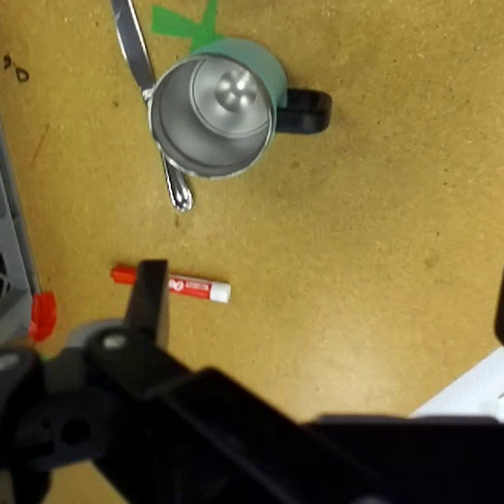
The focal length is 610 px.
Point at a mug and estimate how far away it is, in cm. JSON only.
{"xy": [225, 104], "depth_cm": 48.8}
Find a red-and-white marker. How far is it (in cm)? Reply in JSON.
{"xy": [210, 290], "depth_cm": 61.2}
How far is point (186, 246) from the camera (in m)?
0.60
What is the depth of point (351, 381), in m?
0.64
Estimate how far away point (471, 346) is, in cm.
59.7
